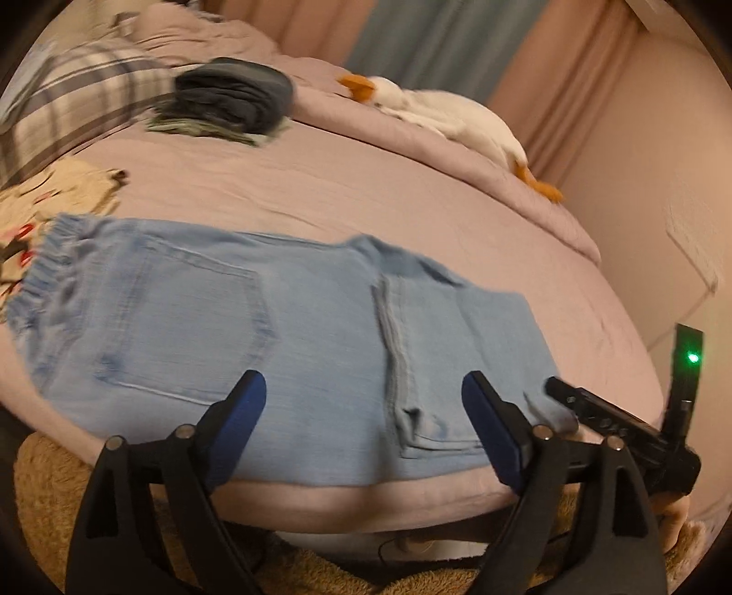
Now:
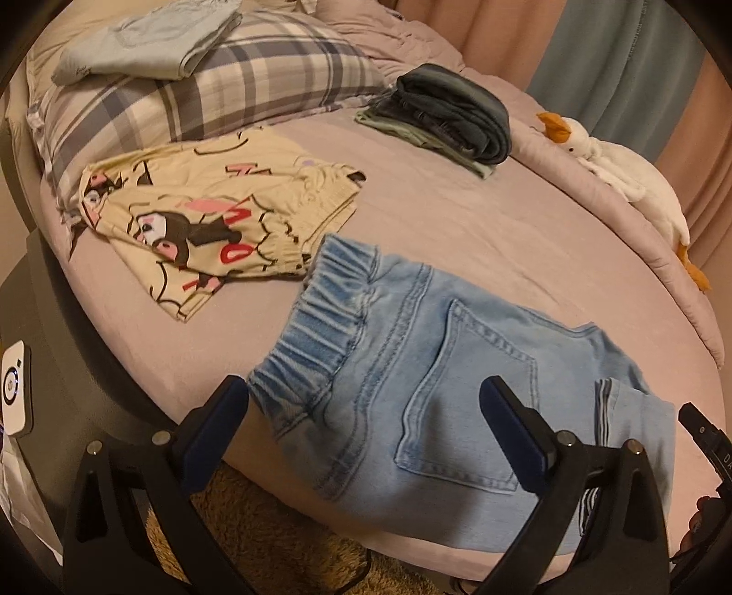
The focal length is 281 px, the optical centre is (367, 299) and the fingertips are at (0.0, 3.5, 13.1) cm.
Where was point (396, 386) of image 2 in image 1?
[95, 311]
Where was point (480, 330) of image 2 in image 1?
[179, 256]
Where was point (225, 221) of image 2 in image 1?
[18, 236]
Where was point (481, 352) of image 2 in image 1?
[182, 274]
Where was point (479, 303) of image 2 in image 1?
[179, 234]
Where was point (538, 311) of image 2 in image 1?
[276, 234]
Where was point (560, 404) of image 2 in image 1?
[306, 310]
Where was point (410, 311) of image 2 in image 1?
[108, 253]
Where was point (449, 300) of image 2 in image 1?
[143, 237]
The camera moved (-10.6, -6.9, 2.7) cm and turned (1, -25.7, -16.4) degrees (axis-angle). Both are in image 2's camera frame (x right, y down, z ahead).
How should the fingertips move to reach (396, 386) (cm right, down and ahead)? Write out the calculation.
Match in image 1: (95, 311)
Lens distortion: too large to triangulate
Depth by eye ≈ 13.2 cm
Right of the camera = (x - centre x) × depth / focal length = (396 - 367) × 13.2 / 281 = 1.4 cm
Down from the camera = (y - centre y) × depth / focal length = (386 - 299) × 13.2 / 281 = 4.1 cm
From the fingertips = (right, down, depth) - fingertips = (1.4, 4.1, 13.2) - (0.0, 3.5, 13.1) = (1.4, 0.6, 0.1) cm
Between the fingers? yes
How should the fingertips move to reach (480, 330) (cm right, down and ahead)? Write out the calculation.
Match in image 1: (179, 256)
Lens distortion: too large to triangulate
Depth by eye ≈ 16.7 cm
Right of the camera ≈ 7.2 cm
Down from the camera ≈ 2.0 cm
From the fingertips = (right, down, depth) - fingertips = (7.2, 2.0, 16.7) - (0.0, 3.5, 13.1) = (7.2, -1.5, 3.6) cm
Between the fingers? no
